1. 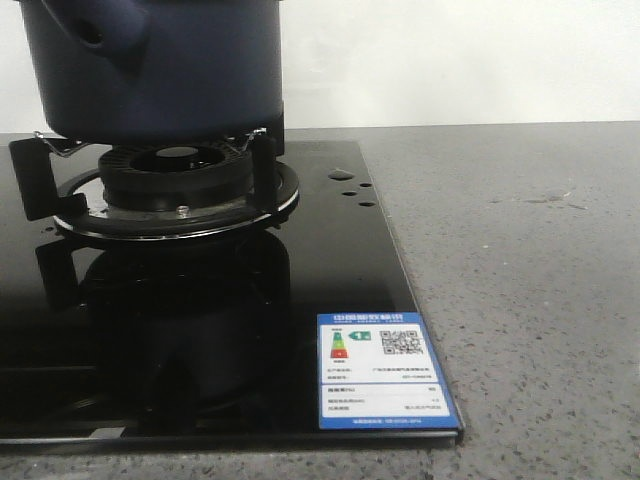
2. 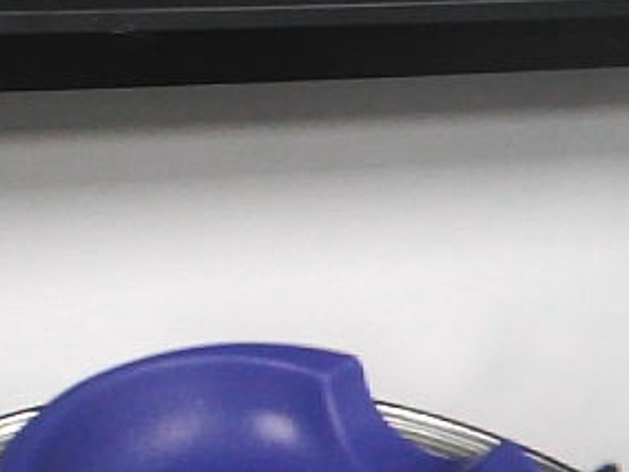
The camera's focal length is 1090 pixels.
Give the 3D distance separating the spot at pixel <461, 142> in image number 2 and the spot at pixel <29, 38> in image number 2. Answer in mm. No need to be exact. ~181 millimetres
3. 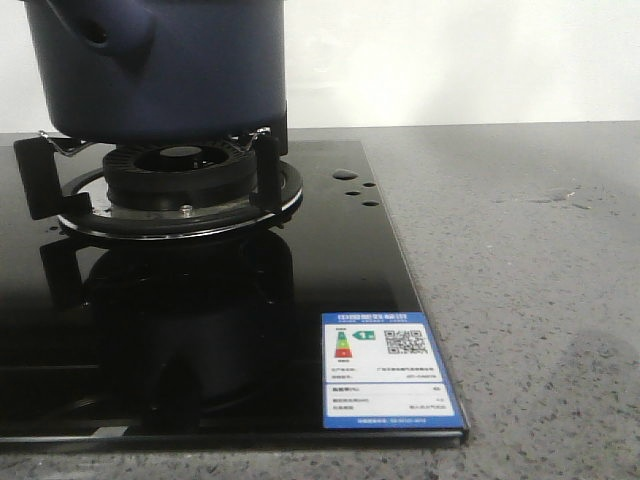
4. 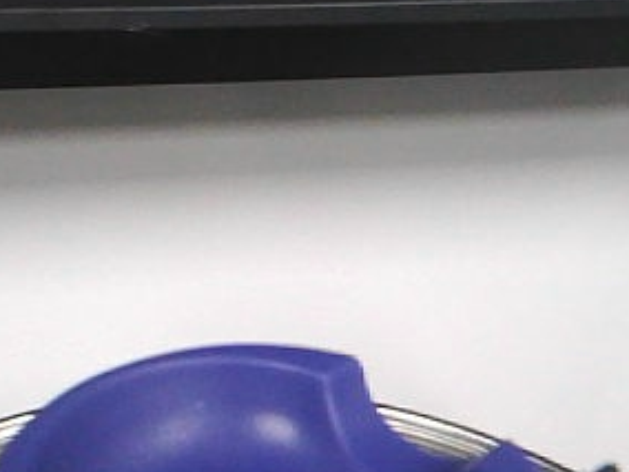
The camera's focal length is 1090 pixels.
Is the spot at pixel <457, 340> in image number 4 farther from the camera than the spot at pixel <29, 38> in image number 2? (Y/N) Y
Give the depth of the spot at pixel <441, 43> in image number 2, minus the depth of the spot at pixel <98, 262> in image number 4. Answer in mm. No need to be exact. -52 millimetres
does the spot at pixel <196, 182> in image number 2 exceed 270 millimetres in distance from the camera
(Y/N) Y
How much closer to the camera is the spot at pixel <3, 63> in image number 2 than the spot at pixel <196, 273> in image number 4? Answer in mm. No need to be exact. 101 millimetres
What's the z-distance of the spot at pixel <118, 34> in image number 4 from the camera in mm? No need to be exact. ~300 millimetres
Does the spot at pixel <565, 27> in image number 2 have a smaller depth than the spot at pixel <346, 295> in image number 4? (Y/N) Y
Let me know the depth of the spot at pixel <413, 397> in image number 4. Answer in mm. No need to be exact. ~435 millimetres
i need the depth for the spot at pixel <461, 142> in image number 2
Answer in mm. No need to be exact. ~416 millimetres
